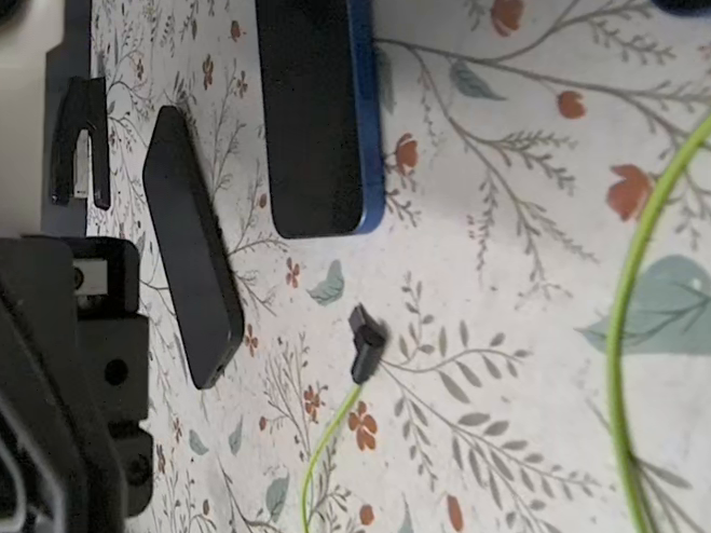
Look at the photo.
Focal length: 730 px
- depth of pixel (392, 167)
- 250 millimeters
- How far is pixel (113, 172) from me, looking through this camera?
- 555 millimeters
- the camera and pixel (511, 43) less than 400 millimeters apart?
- yes
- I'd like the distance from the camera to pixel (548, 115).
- 195 millimeters
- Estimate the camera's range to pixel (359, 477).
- 278 millimeters
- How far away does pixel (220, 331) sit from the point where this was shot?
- 367 millimeters
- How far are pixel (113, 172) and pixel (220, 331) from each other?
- 248 millimeters
